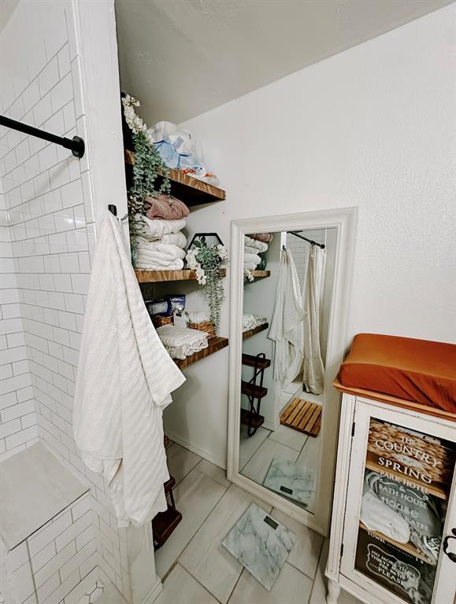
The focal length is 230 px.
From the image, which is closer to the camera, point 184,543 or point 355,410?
point 355,410

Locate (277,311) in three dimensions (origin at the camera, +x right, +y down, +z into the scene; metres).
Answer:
(0.27, 0.05, 1.26)

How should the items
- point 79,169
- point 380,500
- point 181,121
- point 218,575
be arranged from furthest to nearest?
point 181,121 > point 218,575 > point 380,500 > point 79,169

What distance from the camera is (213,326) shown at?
141 centimetres

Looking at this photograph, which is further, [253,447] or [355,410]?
[253,447]

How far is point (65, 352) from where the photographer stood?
942 mm

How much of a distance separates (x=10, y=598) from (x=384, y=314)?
177 centimetres

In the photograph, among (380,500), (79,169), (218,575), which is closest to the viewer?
(79,169)

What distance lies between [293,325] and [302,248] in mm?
392

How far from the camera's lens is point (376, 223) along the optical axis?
0.92 m

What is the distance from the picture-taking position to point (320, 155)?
1.00m

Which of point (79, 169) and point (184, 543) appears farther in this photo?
point (184, 543)

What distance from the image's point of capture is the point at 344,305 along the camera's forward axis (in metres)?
1.00

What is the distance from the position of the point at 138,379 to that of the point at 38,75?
41.7 inches

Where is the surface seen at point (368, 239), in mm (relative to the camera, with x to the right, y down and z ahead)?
(573, -255, 940)

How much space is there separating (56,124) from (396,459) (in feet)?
5.18

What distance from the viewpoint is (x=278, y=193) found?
3.70 ft

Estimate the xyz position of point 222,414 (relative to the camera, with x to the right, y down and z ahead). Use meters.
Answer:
(-0.04, 0.73, 1.51)

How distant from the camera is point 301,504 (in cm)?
125

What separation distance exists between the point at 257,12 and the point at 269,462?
2028 millimetres

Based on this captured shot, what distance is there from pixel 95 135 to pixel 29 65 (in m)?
0.44

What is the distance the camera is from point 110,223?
2.21 ft

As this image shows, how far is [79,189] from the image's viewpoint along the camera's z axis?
0.73 metres
